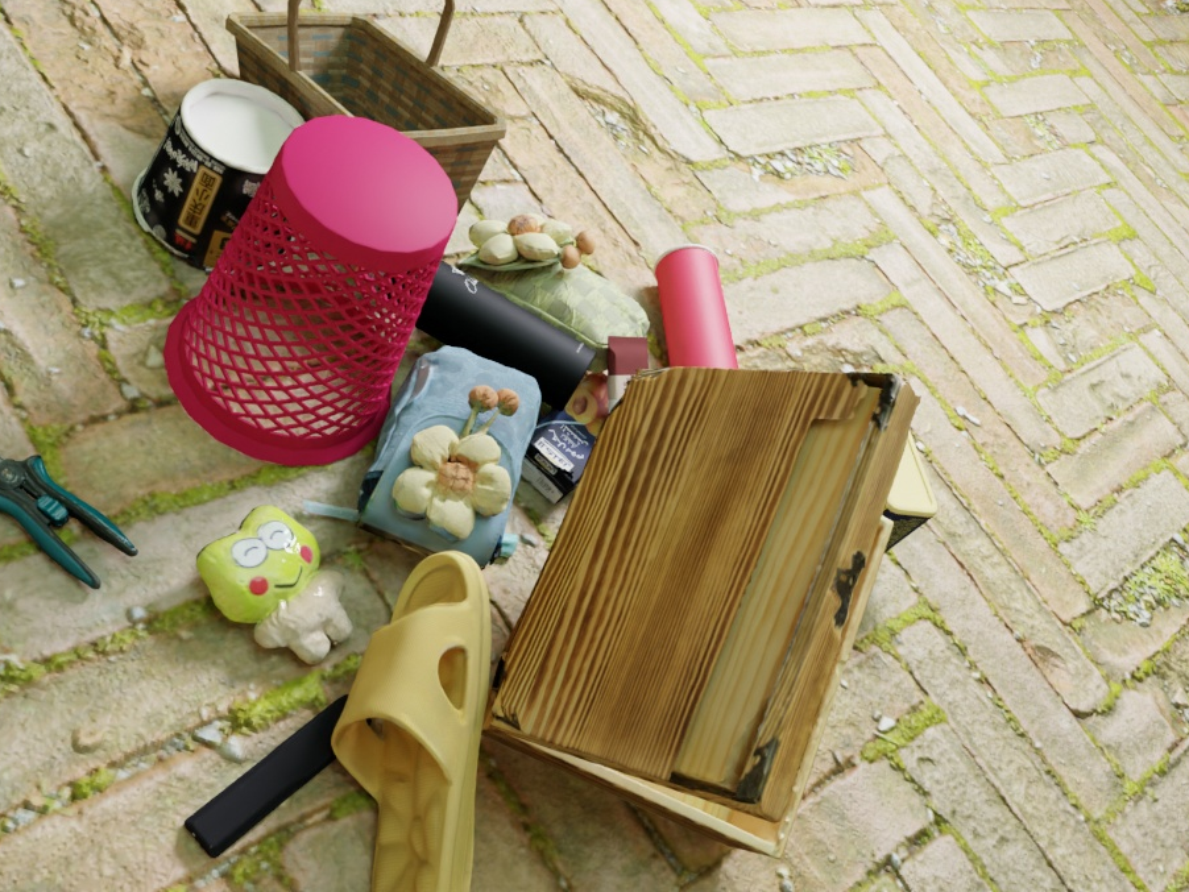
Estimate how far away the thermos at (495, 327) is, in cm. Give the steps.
Edge pixels: (428, 292), (580, 380)
True span across the view ~ 15.0 cm
Apparent span = sqrt((580 - 428)**2 + (380 - 292)**2) = 176 px
Focal length ~ 1210 px
Depth = focal length * true span / apparent span = 1210 * 15.0 / 176 = 103.1 cm
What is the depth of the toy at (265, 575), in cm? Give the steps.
Edge pixels: (225, 535), (323, 660)
True span across the view ~ 11.2 cm
Apparent span = sqrt((323 - 225)**2 + (660 - 535)**2) = 159 px
Depth = focal length * true span / apparent span = 1210 * 11.2 / 159 = 85.2 cm
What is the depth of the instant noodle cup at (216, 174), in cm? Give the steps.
Edge pixels: (264, 88), (164, 249)
True span across the view ~ 15.7 cm
Apparent span = sqrt((264 - 164)**2 + (249 - 88)**2) = 190 px
Depth = focal length * true span / apparent span = 1210 * 15.7 / 190 = 100.0 cm
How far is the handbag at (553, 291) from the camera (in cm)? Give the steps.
Edge pixels: (456, 259), (650, 334)
True span across the view ~ 19.0 cm
Apparent span = sqrt((650 - 456)**2 + (334 - 259)**2) = 208 px
Depth = focal length * true span / apparent span = 1210 * 19.0 / 208 = 110.5 cm
